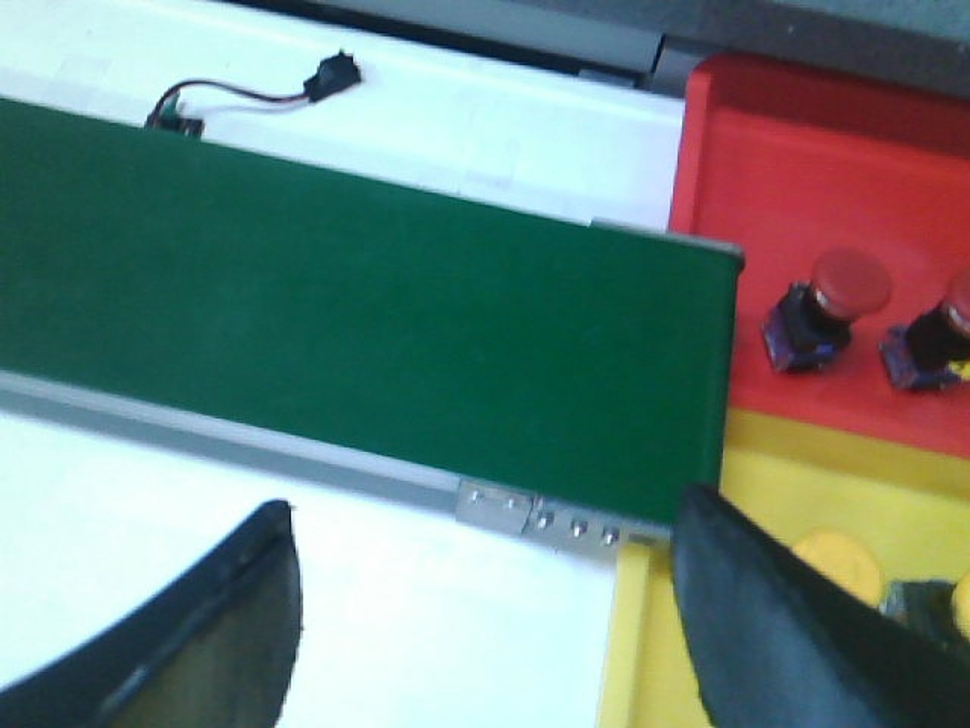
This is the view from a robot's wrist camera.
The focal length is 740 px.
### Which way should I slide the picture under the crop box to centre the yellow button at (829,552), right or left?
Left

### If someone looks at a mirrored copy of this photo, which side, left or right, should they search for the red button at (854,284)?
Left

